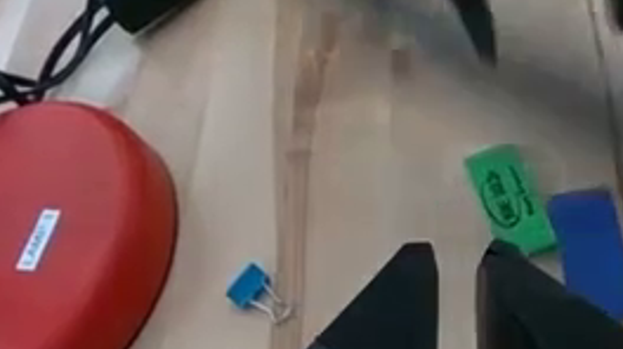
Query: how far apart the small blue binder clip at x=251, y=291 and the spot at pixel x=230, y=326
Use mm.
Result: Around 15 millimeters.
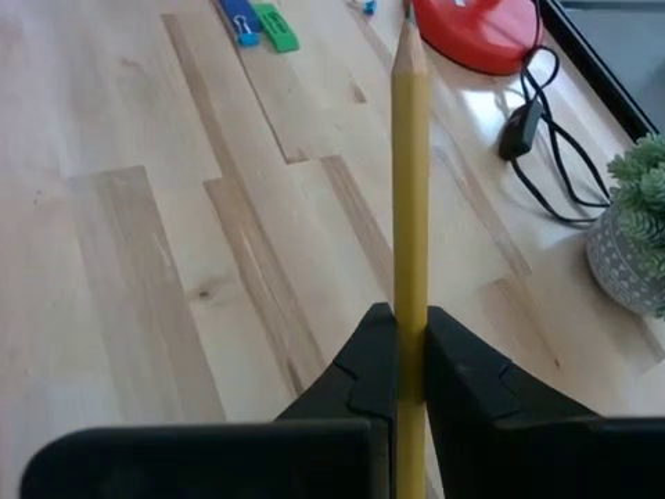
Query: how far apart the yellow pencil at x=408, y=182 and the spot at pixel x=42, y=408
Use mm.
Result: Around 217 millimeters.
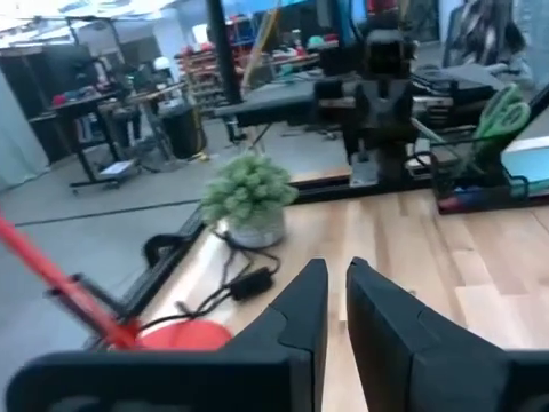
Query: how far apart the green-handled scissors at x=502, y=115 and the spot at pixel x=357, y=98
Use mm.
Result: Around 237 millimeters.
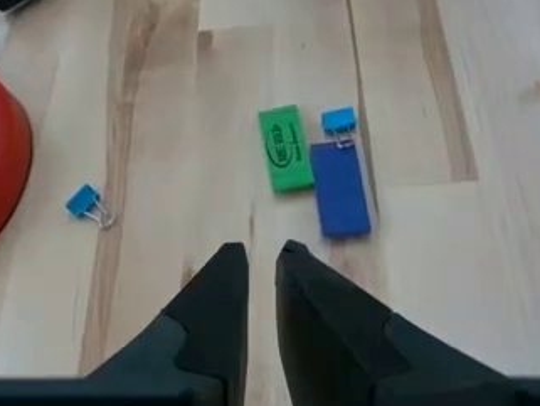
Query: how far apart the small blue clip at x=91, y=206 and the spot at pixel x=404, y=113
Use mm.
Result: Around 158 millimeters.
